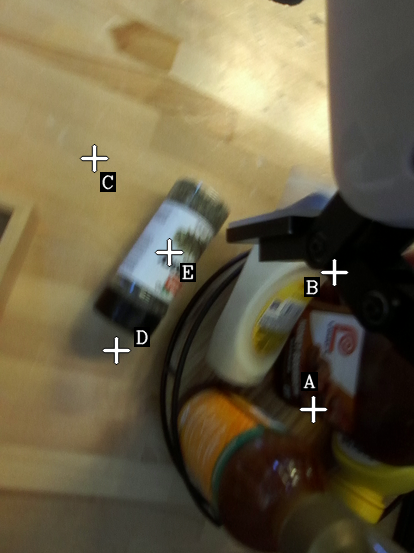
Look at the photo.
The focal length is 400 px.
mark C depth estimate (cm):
28.8
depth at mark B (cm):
10.4
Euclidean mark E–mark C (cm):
9.3
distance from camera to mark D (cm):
29.6
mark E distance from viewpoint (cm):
26.1
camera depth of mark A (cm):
26.7
